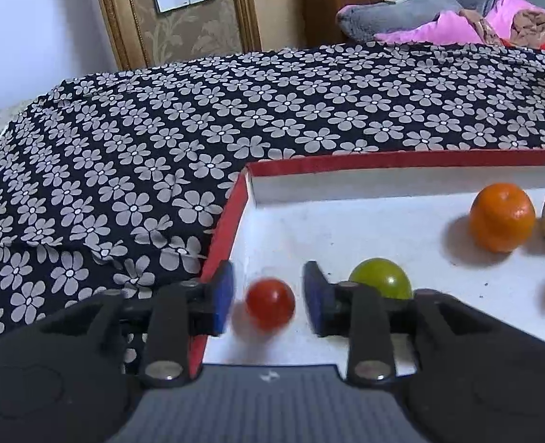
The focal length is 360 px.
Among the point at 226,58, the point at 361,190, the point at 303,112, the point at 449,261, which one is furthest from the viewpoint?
the point at 226,58

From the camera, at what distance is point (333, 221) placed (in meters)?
0.227

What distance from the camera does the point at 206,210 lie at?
25.3cm

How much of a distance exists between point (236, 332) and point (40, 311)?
141 mm

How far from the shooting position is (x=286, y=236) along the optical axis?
0.224 meters

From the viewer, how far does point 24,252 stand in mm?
240

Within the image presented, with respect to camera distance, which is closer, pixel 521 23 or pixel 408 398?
pixel 408 398

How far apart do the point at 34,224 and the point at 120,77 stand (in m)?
0.340

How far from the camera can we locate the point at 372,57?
42.8cm

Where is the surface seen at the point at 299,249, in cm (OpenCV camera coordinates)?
(1.6, 1.7, 21.7)

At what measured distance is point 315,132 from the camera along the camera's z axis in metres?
0.315

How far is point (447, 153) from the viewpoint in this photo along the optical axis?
0.212 m

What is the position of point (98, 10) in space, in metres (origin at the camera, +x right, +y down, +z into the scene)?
(-0.402, -0.471, 0.637)

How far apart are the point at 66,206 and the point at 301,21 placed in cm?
101.2

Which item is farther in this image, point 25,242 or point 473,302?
point 25,242

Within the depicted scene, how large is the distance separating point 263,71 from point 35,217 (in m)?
0.322

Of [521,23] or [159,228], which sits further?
[521,23]

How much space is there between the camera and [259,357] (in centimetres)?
17.2

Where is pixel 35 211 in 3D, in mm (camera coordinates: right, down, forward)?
(-223, -4, 282)

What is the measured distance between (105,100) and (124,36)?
36.9cm

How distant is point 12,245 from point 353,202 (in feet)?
0.920

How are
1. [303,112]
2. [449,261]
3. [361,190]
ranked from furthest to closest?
[303,112] > [361,190] > [449,261]

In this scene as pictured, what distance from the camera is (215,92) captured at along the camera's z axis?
395 mm
